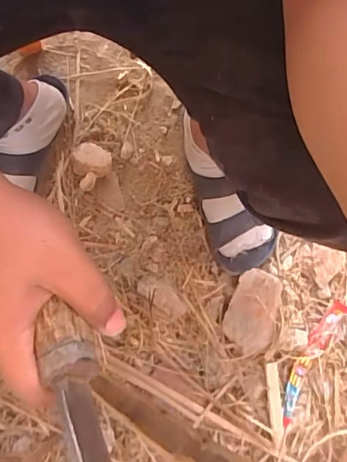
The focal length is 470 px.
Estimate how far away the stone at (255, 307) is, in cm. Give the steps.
Edges: (273, 275), (243, 354)
True size ≈ 11.6 cm
Size in pixels = √((273 - 243)² + (354 - 275)²) = 85 px
Depth = focal length × true size / size in pixels = 470 × 11.6 / 85 = 64.1 cm
